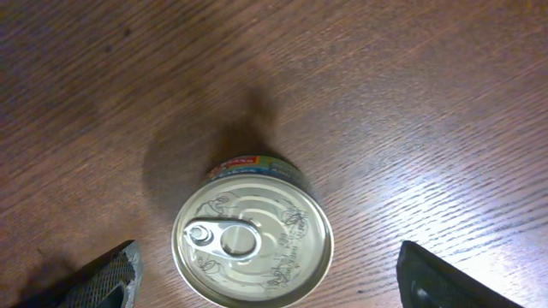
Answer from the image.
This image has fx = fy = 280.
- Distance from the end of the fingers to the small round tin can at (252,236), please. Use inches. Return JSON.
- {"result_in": 1.6}
